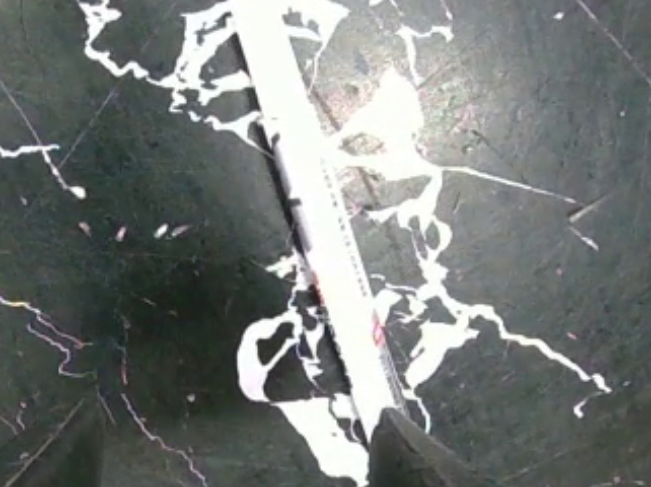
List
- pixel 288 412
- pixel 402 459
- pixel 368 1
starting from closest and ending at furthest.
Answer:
pixel 402 459, pixel 368 1, pixel 288 412

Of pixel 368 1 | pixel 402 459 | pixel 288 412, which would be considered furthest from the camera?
pixel 288 412

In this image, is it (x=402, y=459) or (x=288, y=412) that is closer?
(x=402, y=459)

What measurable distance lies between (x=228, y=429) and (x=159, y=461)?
1.7cm

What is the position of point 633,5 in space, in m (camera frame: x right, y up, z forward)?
(0.059, 0.045, 0.164)

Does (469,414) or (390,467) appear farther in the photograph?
(469,414)

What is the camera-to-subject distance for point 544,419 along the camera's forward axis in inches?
7.63

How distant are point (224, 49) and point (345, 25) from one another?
0.90 inches

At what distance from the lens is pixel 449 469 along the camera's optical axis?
0.348 feet

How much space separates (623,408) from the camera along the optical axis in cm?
19.8

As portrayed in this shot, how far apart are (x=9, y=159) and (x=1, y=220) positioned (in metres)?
0.012

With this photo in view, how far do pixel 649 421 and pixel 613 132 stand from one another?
76 mm

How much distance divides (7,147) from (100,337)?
0.140ft

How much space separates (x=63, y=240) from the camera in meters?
0.151

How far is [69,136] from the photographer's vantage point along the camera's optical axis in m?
0.145

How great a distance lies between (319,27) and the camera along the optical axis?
150mm

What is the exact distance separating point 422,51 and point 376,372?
0.212ft

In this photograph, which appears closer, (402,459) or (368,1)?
(402,459)

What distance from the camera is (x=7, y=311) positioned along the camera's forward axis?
15.3 cm

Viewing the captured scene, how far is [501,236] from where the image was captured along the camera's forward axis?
0.174 metres

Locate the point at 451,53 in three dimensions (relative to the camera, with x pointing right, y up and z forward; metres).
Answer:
(0.023, 0.036, 0.158)

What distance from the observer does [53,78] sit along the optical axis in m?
0.142

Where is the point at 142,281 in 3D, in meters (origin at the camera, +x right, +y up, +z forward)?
(-0.037, -0.008, 0.158)
